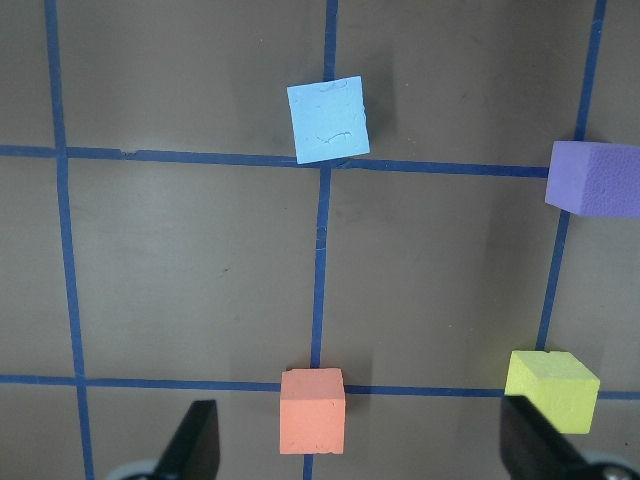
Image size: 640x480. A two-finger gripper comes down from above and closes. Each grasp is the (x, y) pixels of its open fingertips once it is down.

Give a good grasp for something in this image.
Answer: [[282, 127], [374, 114]]

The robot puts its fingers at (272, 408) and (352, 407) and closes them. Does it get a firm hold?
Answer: Yes

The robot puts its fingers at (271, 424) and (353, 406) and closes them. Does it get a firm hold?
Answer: Yes

